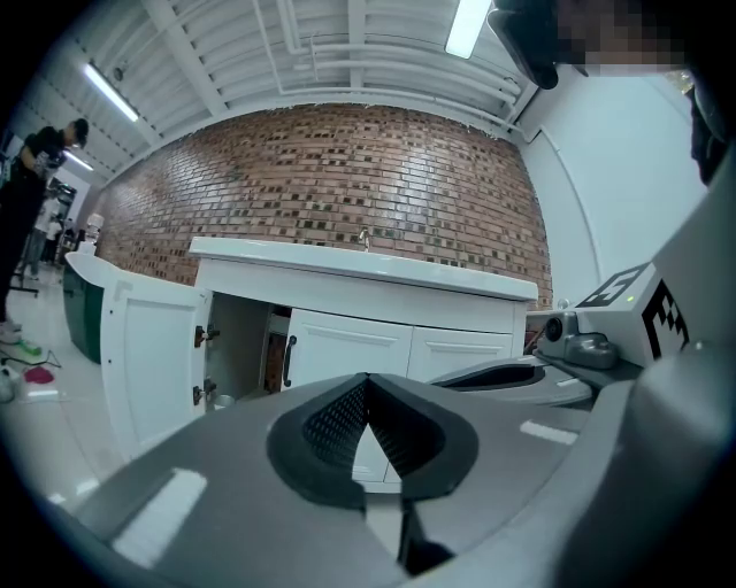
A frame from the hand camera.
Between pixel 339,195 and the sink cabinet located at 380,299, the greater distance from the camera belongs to pixel 339,195.
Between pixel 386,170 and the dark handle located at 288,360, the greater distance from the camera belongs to pixel 386,170.
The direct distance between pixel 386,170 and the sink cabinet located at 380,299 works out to 102.2 cm.
